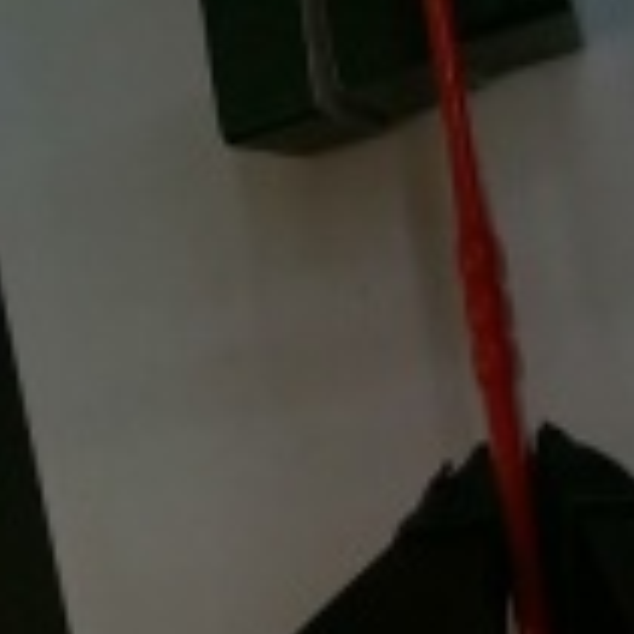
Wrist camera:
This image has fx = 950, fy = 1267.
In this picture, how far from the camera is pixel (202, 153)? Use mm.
239
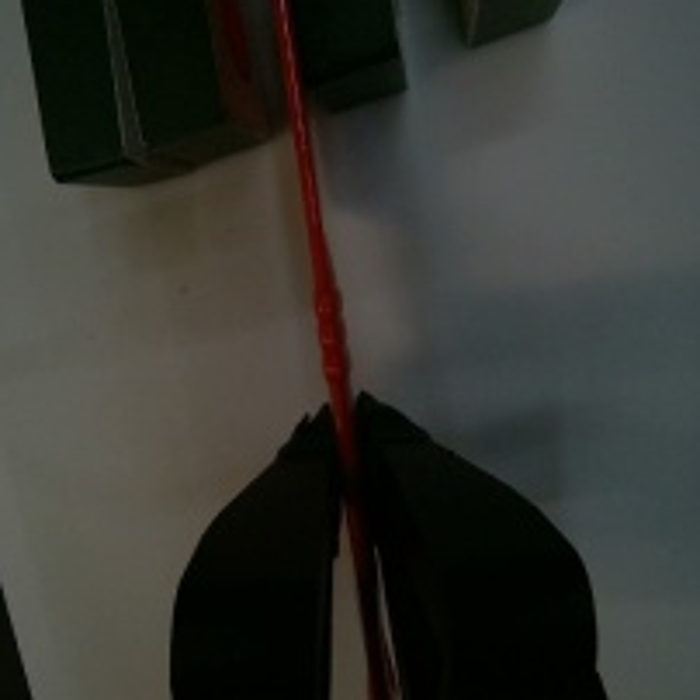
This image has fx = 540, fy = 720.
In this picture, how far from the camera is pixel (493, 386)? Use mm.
159
